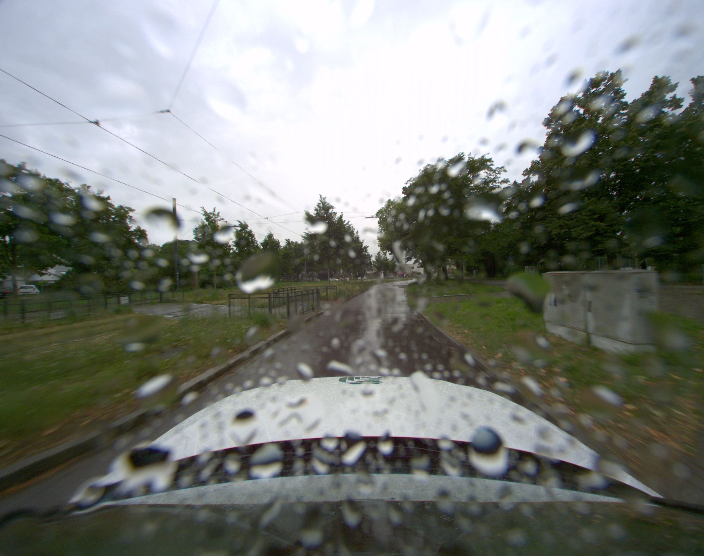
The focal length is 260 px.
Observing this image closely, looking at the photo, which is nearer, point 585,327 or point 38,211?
point 585,327

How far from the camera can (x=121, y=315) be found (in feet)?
39.5

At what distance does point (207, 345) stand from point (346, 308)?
8.00 meters

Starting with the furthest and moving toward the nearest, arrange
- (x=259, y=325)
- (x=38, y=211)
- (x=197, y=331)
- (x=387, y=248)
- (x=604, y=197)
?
(x=387, y=248) > (x=38, y=211) > (x=604, y=197) > (x=259, y=325) > (x=197, y=331)

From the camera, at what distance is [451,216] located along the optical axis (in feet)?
71.9

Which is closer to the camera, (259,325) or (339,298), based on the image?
(259,325)

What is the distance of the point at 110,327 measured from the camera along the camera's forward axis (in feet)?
27.9

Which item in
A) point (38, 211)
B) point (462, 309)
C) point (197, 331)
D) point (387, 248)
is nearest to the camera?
point (197, 331)

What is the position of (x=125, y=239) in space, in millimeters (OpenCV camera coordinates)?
(-22464, -3528, 25617)

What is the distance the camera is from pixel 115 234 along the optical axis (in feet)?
76.5

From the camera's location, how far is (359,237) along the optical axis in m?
33.9

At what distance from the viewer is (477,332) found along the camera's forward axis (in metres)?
6.47

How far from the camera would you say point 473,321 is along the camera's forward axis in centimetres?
739

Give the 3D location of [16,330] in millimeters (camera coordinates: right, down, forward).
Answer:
(-10839, 1688, 8385)

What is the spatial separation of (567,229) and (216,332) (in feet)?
68.2

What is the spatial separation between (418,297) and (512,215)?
12.3 meters

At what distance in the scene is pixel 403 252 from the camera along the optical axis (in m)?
39.8

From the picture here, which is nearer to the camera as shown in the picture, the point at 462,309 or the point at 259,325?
the point at 259,325

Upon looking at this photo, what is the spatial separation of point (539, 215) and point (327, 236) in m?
16.2

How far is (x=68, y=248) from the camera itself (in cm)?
2138

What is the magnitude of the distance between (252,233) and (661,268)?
151 ft

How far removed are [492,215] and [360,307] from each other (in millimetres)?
17417

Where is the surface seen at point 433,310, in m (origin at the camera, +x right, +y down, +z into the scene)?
(2.91, 1.29, 9.97)
